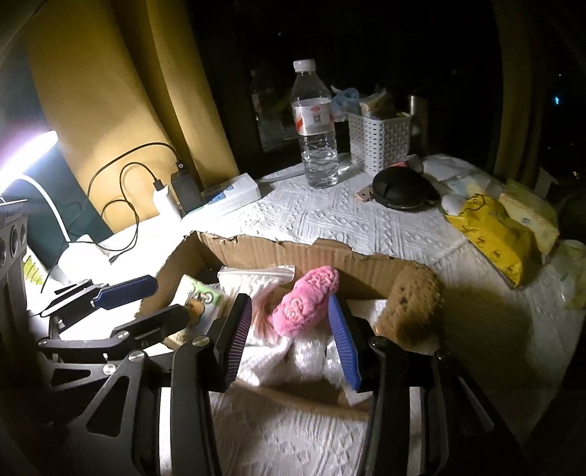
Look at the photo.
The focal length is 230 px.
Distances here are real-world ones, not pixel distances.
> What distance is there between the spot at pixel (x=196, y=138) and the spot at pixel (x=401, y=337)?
38.0 cm
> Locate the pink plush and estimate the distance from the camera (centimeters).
(x=308, y=300), 17.6 cm
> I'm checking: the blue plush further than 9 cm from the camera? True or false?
Not found
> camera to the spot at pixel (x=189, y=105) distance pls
27.4 cm
